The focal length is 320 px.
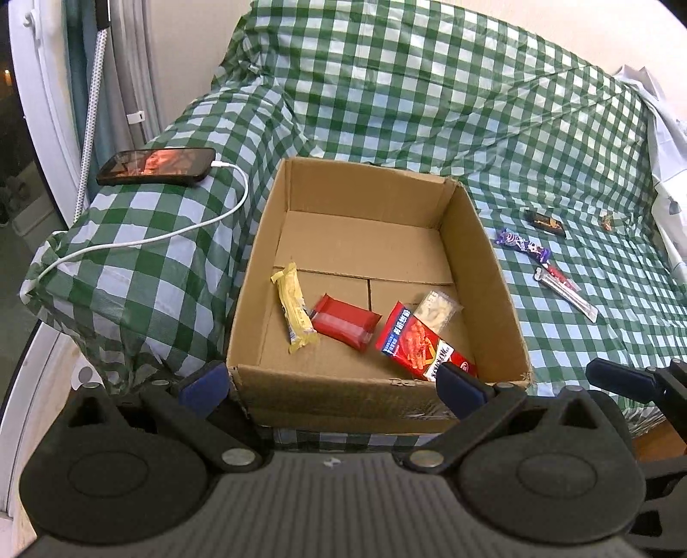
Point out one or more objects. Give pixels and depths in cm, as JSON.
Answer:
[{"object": "checked bed cover", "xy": [430, 107], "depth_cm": 65.9}, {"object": "red chip packet", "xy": [423, 344], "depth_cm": 34.3}]

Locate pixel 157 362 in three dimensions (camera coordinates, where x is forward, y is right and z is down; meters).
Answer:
(0.278, -0.177, 0.076)

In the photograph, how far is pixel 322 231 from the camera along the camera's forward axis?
50.7 centimetres

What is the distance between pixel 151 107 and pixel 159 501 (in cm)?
112.5

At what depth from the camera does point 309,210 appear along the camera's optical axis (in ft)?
1.731

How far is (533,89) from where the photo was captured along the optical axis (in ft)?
1.930

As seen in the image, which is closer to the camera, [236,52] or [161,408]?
[161,408]

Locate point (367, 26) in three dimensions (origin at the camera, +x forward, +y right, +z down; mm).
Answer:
(554, 77, -600)

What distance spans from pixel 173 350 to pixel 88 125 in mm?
635

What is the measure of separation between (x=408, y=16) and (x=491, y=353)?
73.6 centimetres

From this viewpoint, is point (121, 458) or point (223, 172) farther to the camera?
point (223, 172)

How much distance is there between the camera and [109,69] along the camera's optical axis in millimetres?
506

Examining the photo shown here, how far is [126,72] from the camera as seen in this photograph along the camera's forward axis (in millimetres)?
557

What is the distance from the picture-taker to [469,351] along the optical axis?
38.6 cm

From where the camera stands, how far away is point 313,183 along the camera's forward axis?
488 millimetres

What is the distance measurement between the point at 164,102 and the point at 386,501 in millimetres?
1198

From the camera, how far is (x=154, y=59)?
71.9 cm

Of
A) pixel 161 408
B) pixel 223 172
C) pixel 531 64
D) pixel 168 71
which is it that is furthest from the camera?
pixel 168 71
